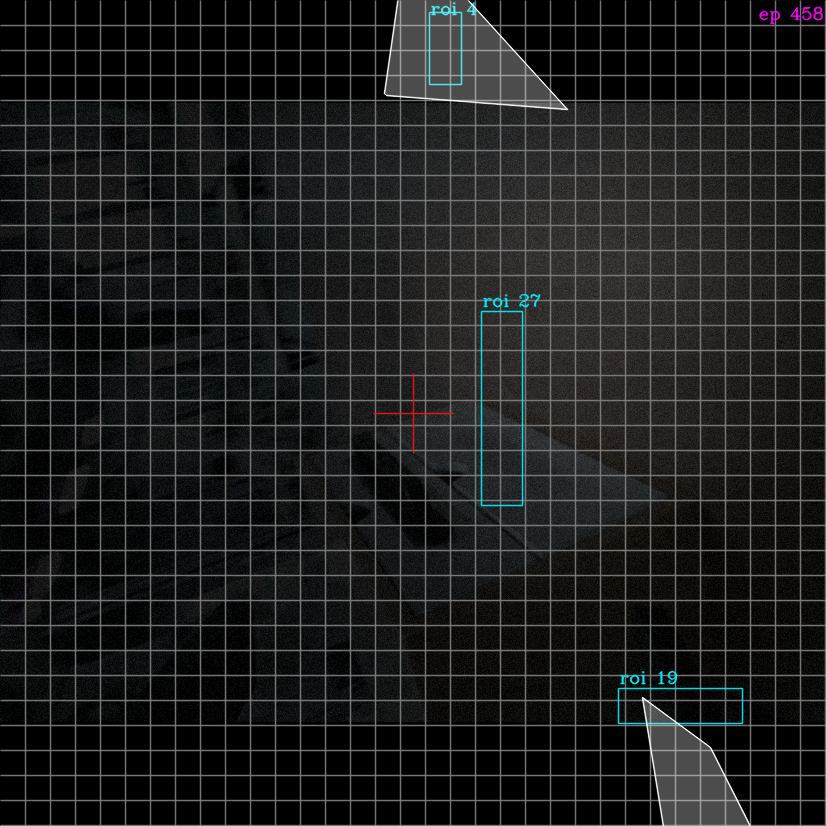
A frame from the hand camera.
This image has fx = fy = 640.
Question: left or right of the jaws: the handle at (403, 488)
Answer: Left.

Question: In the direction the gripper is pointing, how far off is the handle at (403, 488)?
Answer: 26.8 cm.

